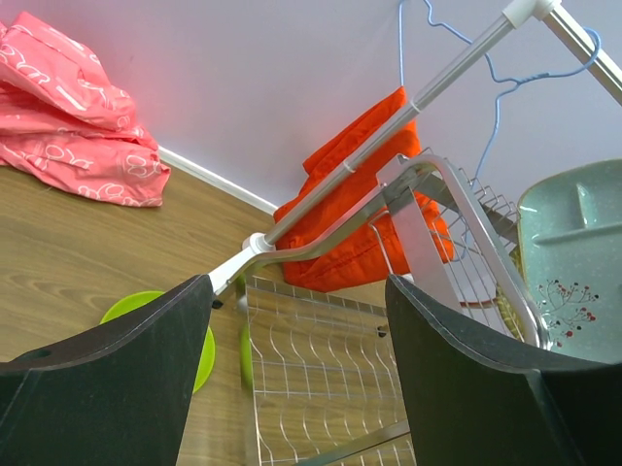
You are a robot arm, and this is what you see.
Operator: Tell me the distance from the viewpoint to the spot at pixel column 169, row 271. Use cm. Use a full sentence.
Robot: The range from the camera to the spot at pixel column 169, row 271 is 57.5 cm.
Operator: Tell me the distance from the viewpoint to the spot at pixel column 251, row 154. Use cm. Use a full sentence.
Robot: The range from the camera to the spot at pixel column 251, row 154 is 74.1 cm.
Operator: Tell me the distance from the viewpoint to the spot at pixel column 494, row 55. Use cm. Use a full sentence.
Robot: The range from the camera to the spot at pixel column 494, row 55 is 61.2 cm.
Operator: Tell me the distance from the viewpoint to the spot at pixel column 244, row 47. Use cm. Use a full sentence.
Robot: The range from the camera to the spot at pixel column 244, row 47 is 59.7 cm.
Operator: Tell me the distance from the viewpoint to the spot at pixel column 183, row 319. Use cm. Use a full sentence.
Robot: The range from the camera to the spot at pixel column 183, row 319 is 11.9 cm.
